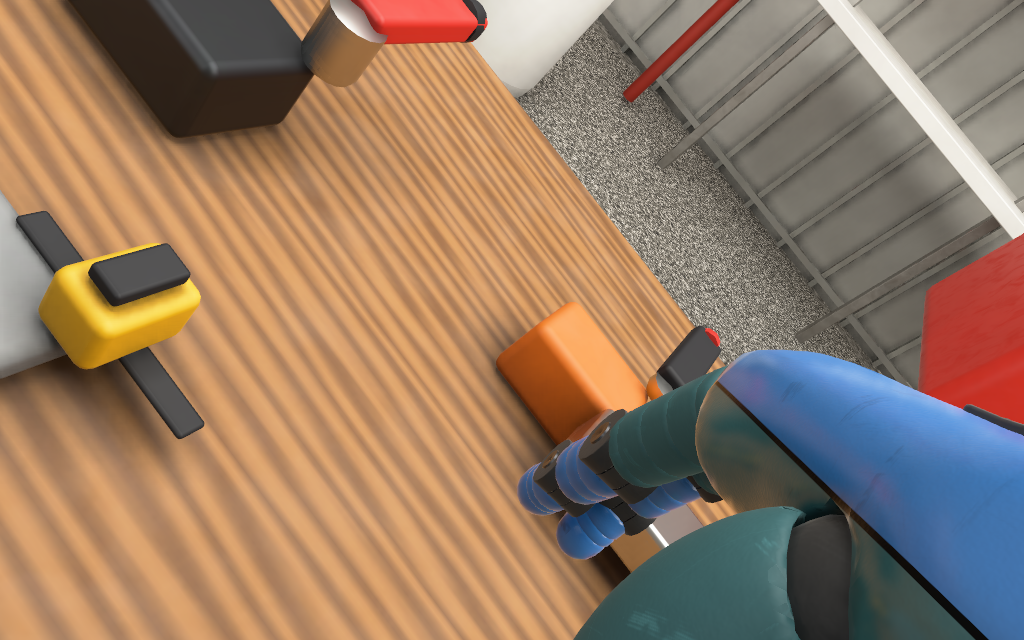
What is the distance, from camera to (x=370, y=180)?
1.762 ft

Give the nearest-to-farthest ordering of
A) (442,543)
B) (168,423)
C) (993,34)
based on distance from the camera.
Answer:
1. (168,423)
2. (442,543)
3. (993,34)

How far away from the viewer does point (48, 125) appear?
385 millimetres

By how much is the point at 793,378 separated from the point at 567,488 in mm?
85

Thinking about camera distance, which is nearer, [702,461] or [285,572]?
[702,461]

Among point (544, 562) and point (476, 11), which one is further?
point (476, 11)

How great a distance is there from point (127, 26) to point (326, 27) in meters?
0.11

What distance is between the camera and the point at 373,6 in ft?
1.46

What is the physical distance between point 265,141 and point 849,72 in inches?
128.13

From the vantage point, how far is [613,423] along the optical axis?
172mm

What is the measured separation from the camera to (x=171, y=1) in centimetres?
40.7

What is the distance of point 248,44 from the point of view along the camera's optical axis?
430 mm

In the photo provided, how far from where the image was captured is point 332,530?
0.37 metres

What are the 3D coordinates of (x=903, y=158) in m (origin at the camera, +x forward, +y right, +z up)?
(3.146, 1.652, 0.681)

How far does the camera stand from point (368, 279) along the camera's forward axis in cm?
48.0

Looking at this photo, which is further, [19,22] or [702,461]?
[19,22]

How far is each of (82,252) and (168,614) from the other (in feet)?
0.58

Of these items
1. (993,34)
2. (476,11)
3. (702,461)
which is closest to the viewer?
(702,461)

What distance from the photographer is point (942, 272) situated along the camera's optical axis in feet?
10.63

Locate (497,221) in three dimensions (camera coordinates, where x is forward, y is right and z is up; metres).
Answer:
(0.619, -0.012, 0.082)

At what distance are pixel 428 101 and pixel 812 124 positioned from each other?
3.07 metres

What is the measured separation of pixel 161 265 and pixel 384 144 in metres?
0.29

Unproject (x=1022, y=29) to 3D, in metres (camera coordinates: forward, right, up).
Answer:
(2.844, 1.947, 1.108)
